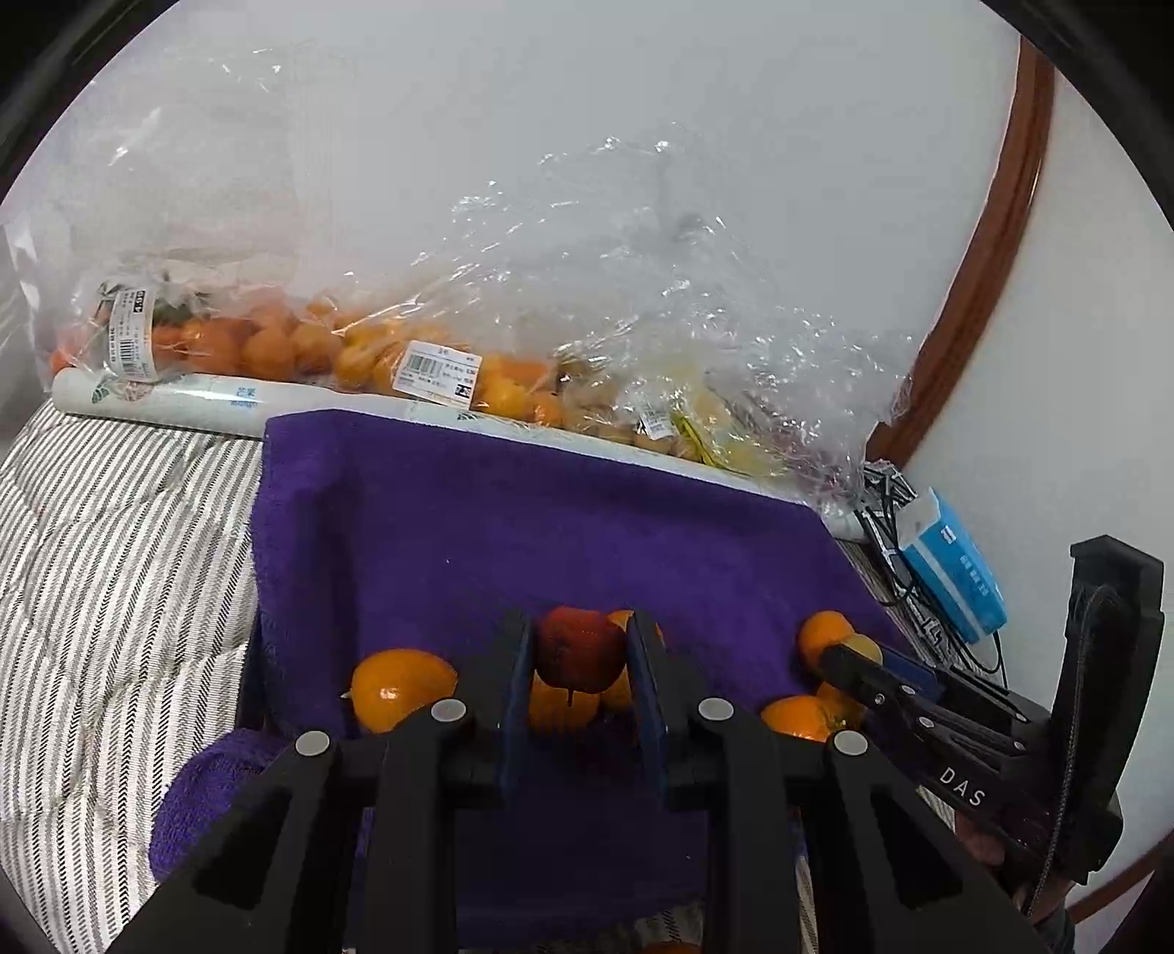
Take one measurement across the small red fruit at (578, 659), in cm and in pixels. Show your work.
Actual span ≈ 2.2 cm
Edges: (575, 690), (585, 610)
Apparent span = √((585 - 575)² + (690 - 610)²) = 81 px
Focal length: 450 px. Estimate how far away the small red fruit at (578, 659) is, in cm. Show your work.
Distance = focal length · actual span / apparent span = 450 · 2.2 / 81 = 12.2 cm
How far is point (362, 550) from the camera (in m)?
0.176
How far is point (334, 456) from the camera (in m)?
0.174
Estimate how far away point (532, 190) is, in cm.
24.9
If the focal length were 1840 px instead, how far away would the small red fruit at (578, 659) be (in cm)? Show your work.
Distance = focal length · actual span / apparent span = 1840 · 2.2 / 81 = 50.0 cm
